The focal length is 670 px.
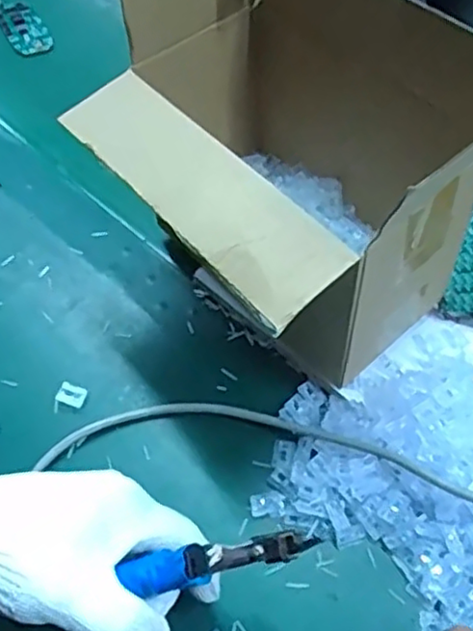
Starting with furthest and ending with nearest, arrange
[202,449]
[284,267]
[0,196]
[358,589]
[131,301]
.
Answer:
1. [0,196]
2. [131,301]
3. [202,449]
4. [358,589]
5. [284,267]

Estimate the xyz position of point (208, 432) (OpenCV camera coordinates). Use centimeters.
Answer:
(-2.1, 8.8, 51.0)

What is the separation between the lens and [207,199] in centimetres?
40.4

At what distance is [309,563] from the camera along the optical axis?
461 millimetres

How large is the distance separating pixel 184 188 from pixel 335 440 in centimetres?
21.5

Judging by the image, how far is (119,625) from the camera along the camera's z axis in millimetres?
359

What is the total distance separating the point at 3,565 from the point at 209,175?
0.245 m

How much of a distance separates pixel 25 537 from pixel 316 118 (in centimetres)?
40.3

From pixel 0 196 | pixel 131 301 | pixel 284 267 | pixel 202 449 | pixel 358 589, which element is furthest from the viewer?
pixel 0 196

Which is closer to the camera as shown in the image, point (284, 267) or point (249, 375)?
point (284, 267)

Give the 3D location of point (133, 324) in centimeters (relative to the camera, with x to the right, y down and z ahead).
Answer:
(-8.5, 0.7, 55.8)

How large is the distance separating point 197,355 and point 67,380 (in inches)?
4.03

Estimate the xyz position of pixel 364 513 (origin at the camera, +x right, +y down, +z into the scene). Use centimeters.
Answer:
(8.9, 13.7, 46.7)

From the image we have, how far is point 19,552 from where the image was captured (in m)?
0.357

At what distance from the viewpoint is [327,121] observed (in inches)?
22.76

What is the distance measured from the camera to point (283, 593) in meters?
0.453

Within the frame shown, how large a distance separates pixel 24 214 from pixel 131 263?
4.37 inches

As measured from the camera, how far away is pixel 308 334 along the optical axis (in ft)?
1.780

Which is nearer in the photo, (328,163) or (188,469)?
(188,469)

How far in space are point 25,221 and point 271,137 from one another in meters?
0.233

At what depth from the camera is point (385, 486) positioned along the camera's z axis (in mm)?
468

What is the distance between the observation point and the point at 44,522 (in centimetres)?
36.9

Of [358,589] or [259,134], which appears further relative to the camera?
[259,134]
